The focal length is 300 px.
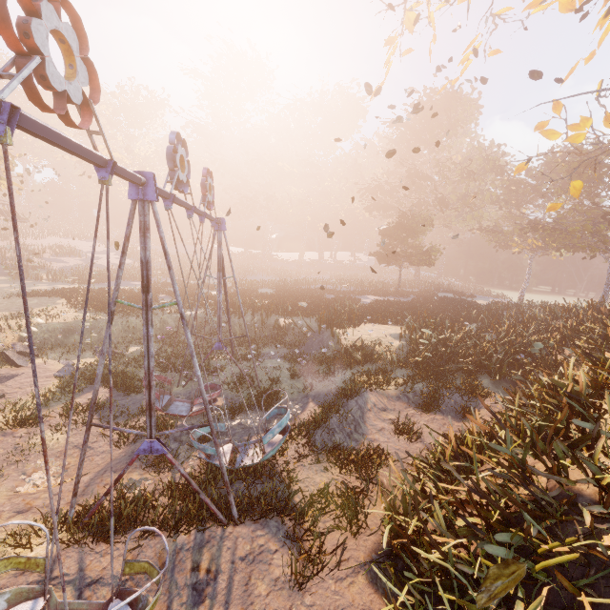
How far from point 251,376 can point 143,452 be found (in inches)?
295

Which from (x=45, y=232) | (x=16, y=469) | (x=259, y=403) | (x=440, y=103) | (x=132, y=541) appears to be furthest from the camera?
(x=45, y=232)

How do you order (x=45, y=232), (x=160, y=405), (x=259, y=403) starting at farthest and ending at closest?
(x=45, y=232)
(x=259, y=403)
(x=160, y=405)

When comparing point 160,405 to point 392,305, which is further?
point 392,305

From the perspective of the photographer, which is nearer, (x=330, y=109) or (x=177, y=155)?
(x=177, y=155)

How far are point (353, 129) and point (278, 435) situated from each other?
68564mm

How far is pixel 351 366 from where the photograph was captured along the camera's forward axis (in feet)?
44.0

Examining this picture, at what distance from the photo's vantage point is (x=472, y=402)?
10836 millimetres

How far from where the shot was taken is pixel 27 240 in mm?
45719

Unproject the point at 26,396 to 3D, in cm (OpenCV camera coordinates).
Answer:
(-929, 307, 1016)

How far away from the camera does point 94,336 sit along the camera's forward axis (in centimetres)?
1600

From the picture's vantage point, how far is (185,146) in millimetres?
6570

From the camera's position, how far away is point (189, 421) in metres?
9.42

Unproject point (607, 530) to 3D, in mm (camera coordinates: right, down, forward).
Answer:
(3564, 2655, 3592)

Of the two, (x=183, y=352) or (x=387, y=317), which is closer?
(x=183, y=352)

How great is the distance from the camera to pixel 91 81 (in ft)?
11.2

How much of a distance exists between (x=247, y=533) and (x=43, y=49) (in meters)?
7.19

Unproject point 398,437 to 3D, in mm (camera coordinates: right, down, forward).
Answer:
(2804, 3943, 9109)

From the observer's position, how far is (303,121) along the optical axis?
58000 mm

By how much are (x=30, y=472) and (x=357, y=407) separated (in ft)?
28.8

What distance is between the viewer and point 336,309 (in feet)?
67.1

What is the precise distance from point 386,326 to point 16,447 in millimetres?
16664

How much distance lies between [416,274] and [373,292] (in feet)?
56.9
